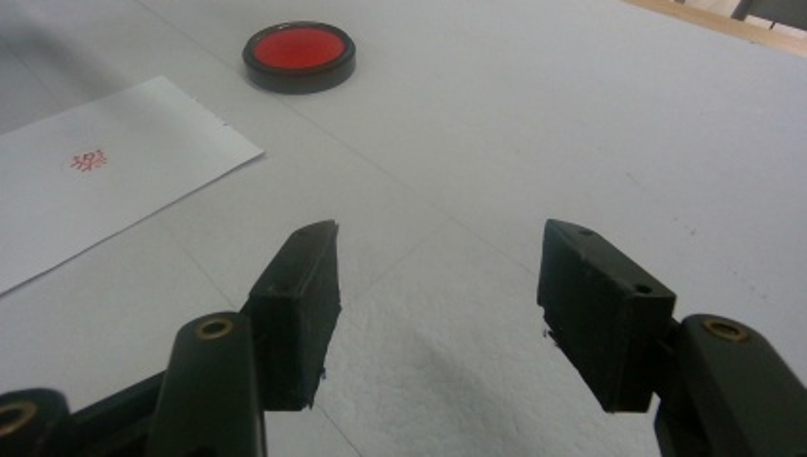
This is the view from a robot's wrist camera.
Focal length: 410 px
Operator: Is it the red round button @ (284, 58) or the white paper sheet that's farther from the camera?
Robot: The red round button
